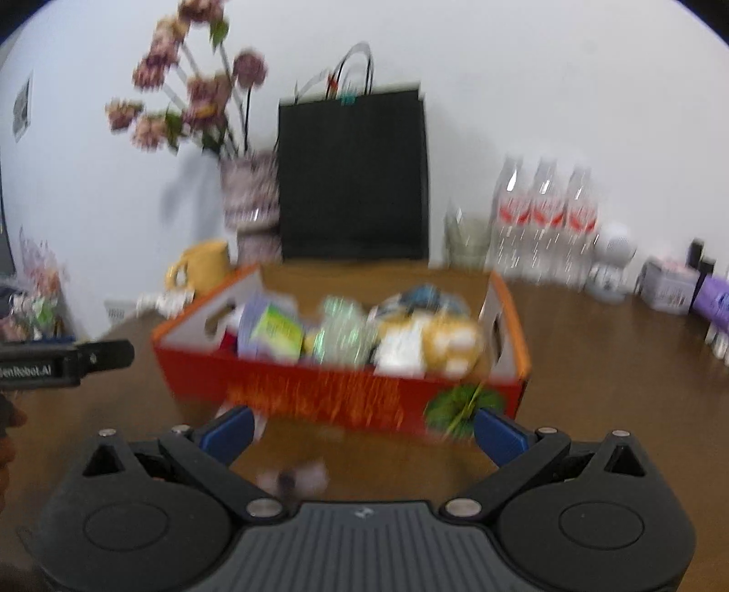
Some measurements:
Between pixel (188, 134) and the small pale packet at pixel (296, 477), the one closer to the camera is the small pale packet at pixel (296, 477).
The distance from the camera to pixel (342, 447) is two hundred sixty-one millimetres.
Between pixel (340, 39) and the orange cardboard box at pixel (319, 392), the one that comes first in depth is the orange cardboard box at pixel (319, 392).
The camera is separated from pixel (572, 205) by four hundred seventy-four millimetres.
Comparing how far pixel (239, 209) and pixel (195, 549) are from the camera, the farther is pixel (239, 209).
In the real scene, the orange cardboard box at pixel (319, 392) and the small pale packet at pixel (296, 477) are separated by sixty-nine millimetres, point to point.
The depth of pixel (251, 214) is five hundred eighty-six millimetres.
